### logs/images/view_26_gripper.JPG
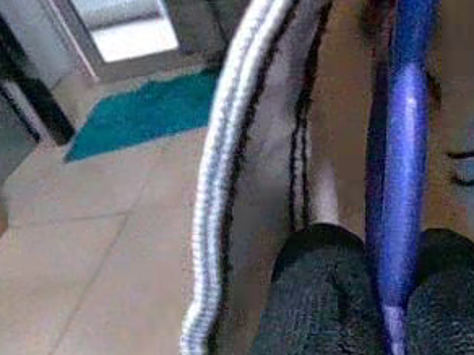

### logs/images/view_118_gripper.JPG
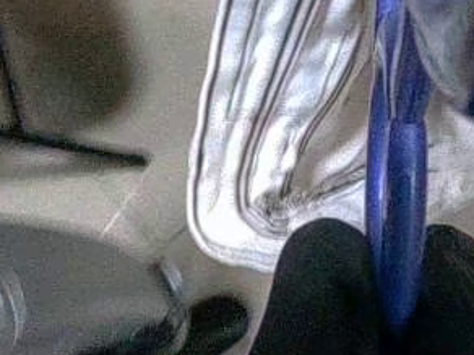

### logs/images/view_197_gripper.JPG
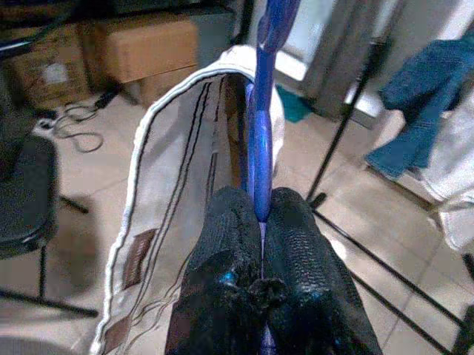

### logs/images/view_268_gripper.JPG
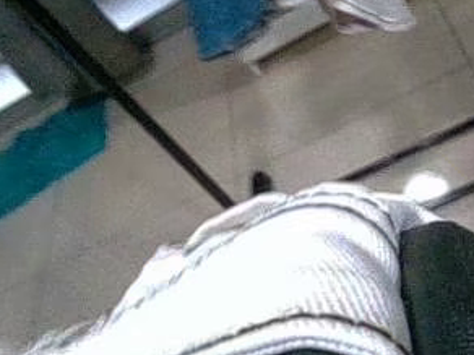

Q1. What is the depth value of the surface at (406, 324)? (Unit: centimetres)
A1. 6.8

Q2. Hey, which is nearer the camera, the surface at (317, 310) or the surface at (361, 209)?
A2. surface at (317, 310)

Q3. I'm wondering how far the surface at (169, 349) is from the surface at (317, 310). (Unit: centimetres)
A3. 2.0

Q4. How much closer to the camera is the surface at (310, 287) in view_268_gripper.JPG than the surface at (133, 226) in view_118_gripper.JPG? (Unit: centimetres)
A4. 80.0

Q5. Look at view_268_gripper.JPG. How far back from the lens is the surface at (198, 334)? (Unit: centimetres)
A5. 7.5

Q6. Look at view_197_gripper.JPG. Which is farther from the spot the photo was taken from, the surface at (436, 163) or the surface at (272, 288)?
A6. surface at (436, 163)

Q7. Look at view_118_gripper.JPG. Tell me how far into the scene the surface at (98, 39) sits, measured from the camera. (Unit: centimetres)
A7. 96.7

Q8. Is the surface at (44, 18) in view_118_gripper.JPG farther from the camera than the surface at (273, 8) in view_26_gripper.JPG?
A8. yes

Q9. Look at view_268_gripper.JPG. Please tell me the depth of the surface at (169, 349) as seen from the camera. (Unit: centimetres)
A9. 7.7

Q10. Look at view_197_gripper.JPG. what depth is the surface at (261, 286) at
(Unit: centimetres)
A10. 6.1

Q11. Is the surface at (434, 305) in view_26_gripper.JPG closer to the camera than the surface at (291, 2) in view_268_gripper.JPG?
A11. yes

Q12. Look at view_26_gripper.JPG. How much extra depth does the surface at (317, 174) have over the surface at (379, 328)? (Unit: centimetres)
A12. 4.5

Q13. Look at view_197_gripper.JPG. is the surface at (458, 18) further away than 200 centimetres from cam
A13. no

